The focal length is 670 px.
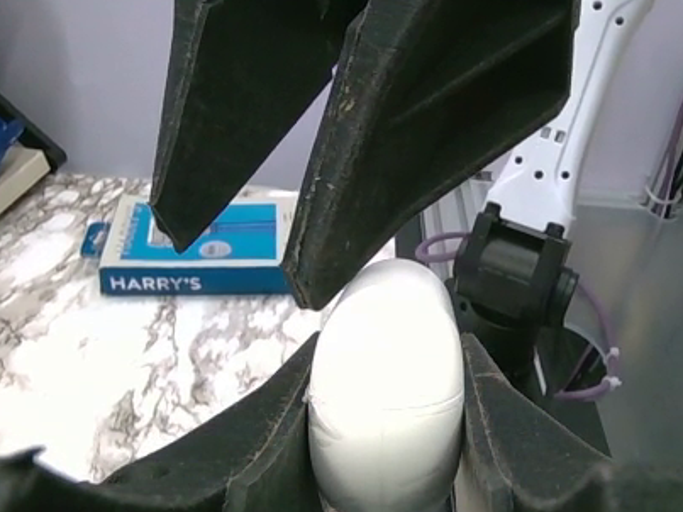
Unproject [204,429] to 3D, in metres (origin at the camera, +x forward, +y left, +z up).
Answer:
(0.095, 0.019, -0.024)

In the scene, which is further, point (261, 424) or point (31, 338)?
point (31, 338)

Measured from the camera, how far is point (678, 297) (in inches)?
25.40

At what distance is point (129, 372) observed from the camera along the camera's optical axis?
538mm

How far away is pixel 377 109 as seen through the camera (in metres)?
0.115

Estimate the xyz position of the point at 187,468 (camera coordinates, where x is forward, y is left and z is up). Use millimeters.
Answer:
(79, 18, -25)

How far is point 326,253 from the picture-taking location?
0.401ft

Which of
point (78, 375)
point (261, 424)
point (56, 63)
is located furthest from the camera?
point (56, 63)

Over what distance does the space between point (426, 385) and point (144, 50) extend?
0.703 m

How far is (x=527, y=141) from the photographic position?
1.493 ft

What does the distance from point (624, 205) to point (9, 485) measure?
32.70 inches

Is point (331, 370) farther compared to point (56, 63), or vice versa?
point (56, 63)

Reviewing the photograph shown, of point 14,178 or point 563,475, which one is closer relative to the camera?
point 563,475

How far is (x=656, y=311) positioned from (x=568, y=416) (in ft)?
0.607

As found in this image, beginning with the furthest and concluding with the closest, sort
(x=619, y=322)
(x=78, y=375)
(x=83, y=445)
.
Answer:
(x=619, y=322) → (x=78, y=375) → (x=83, y=445)

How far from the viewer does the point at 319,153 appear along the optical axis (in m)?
0.121

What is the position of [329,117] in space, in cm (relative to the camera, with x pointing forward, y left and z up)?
(12.0, 0.2, 2.4)

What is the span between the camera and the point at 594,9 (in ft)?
1.415

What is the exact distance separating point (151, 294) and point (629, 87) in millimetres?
547

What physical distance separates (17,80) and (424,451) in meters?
0.778

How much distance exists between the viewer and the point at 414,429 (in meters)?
0.092

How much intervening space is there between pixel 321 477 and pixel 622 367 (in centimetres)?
53.5

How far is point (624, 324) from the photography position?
24.01 inches
